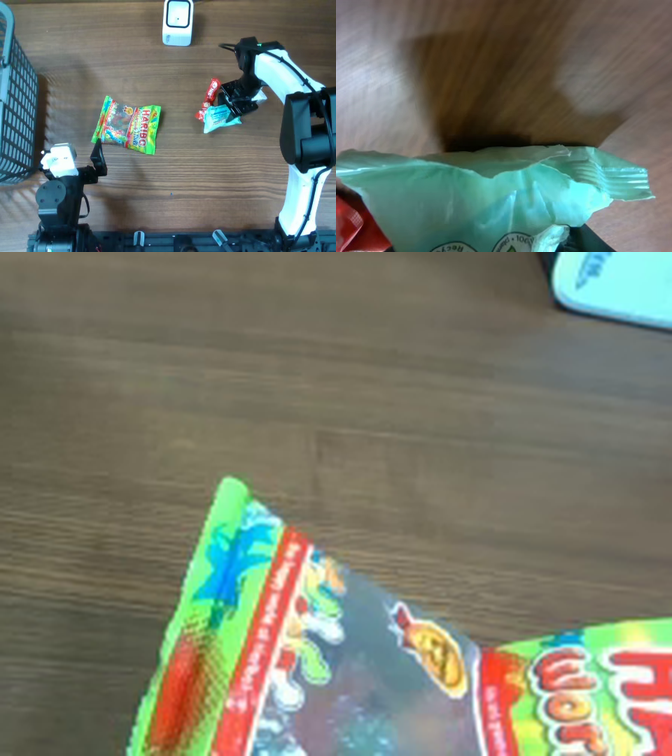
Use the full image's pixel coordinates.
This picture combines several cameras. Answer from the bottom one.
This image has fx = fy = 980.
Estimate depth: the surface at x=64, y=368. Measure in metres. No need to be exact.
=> ~0.37 m
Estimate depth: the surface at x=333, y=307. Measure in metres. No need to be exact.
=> ~0.45 m
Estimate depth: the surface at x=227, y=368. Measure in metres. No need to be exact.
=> ~0.40 m
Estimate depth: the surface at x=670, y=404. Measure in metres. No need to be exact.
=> ~0.46 m
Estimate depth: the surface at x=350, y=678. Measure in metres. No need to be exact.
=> ~0.26 m
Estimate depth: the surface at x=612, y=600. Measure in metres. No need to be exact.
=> ~0.36 m
